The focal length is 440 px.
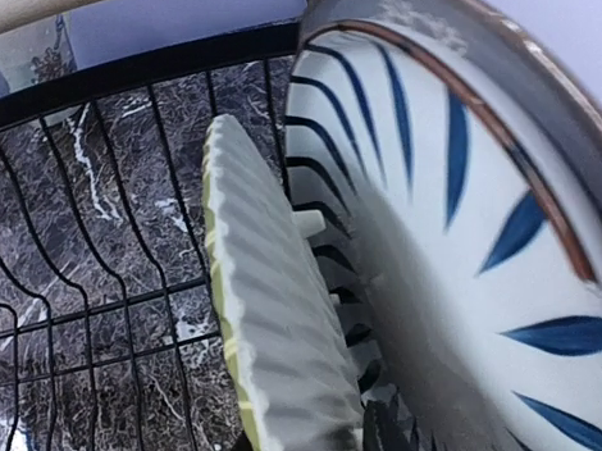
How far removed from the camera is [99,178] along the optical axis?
0.355m

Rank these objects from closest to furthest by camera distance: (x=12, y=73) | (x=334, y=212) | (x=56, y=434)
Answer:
(x=334, y=212) → (x=56, y=434) → (x=12, y=73)

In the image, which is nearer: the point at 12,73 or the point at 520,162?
the point at 520,162

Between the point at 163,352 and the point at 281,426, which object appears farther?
the point at 163,352

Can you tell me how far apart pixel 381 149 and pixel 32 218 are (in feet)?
1.073

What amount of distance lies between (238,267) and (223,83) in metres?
0.401

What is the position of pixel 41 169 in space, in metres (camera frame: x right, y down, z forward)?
(-0.250, -0.050, 0.370)

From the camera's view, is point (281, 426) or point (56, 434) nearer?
point (281, 426)

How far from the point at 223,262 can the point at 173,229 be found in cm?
25.3

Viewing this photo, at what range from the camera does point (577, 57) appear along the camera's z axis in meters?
0.229

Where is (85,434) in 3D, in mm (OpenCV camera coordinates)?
(-126, 123, 216)

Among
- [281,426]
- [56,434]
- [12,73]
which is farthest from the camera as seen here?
[12,73]

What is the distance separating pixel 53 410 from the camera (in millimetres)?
225

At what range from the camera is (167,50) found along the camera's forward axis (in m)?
0.169

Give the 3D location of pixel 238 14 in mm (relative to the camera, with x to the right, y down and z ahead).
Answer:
(-90, -294, 563)

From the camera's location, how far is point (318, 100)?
152 mm

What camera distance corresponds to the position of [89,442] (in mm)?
213

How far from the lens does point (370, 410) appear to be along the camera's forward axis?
88 millimetres

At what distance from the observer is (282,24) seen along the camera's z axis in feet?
0.582

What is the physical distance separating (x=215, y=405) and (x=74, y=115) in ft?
1.161

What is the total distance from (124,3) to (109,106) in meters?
0.175

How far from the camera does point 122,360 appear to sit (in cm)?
24.7

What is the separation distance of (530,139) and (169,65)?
0.152 m
